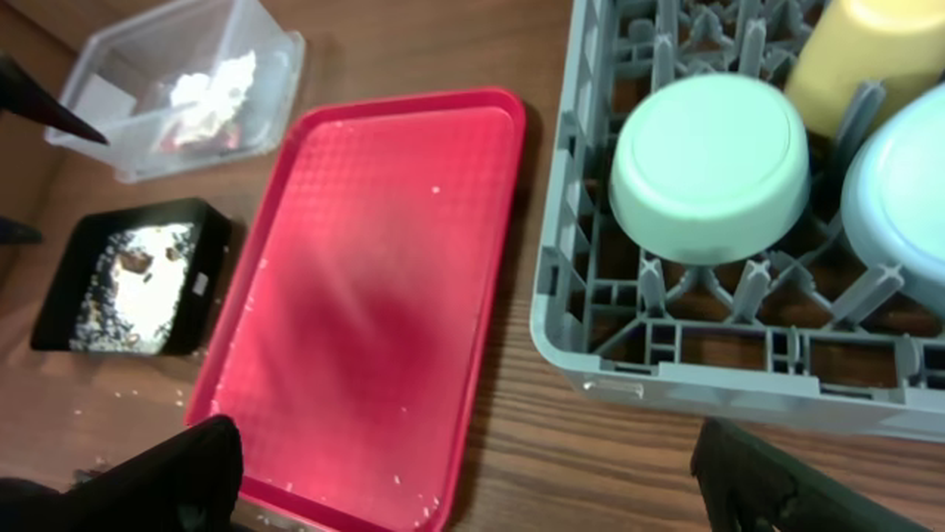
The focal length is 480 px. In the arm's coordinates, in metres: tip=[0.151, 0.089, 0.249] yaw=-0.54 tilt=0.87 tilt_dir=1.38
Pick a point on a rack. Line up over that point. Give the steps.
Rack: at (561, 253)
Where the gripper would land: (616, 450)
Error right in the image: about -0.011 m
Error up in the image: about 0.112 m
Image right, in the arm's axes = (cos(yaw), sin(yaw)) = (cos(-0.54), sin(-0.54)) = (0.858, -0.514)
Image up, in the arm's axes = (-sin(yaw), cos(yaw)) = (0.514, 0.858)
Move = error right * image right + error up * image up = -0.011 * (0.858, -0.514) + 0.112 * (0.514, 0.858) = (0.048, 0.102) m
New position = tip + move = (0.151, 0.089) + (0.048, 0.102) = (0.199, 0.191) m
Distance to move = sqrt(0.048^2 + 0.102^2) = 0.113 m
Lined up before moving (within 0.02 m)? 0.113 >= 0.02, so no
